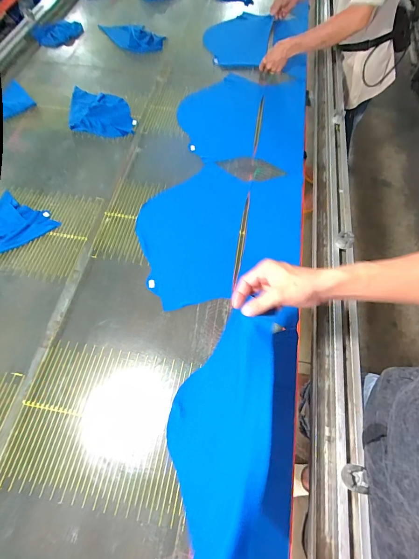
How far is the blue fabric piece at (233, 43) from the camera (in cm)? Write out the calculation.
Endpoints: (202, 40), (268, 40)
Actual size ≈ 30.8 cm
Size in pixels = 268 − 202 = 66 px
Focal length ≈ 300 px
Distance = focal length × actual size / size in pixels = 300 × 30.8 / 66 = 140.0 cm
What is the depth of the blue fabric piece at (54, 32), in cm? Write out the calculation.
Endpoints: (33, 38), (83, 27)
Actual size ≈ 22.6 cm
Size in pixels = √((83 − 33)² + (38 − 27)²) = 51 px
Distance = focal length × actual size / size in pixels = 300 × 22.6 / 51 = 132.9 cm
